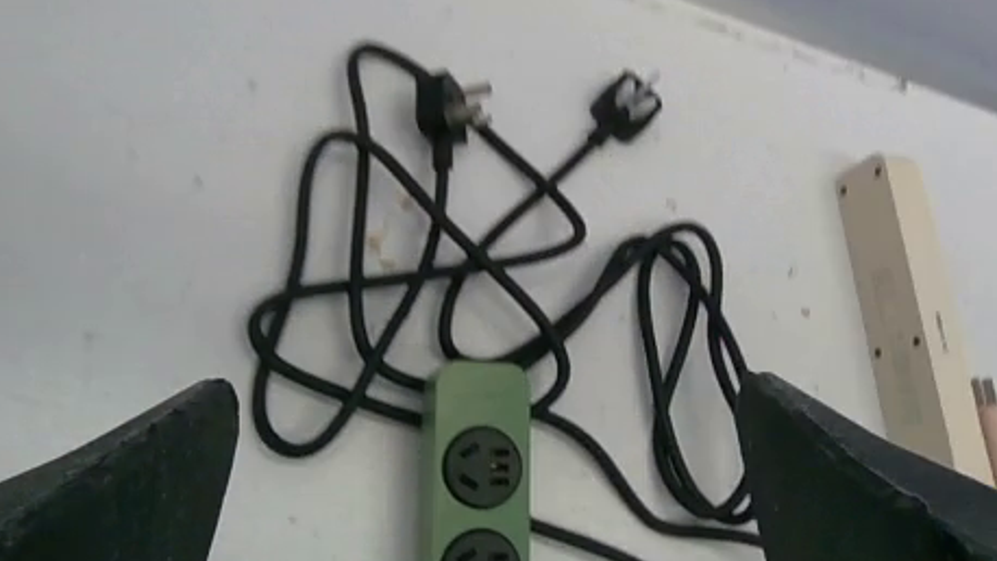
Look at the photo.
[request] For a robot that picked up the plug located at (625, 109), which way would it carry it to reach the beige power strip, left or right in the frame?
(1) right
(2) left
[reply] (1)
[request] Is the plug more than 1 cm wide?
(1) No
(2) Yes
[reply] (2)
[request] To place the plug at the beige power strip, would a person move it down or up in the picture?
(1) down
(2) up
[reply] (1)
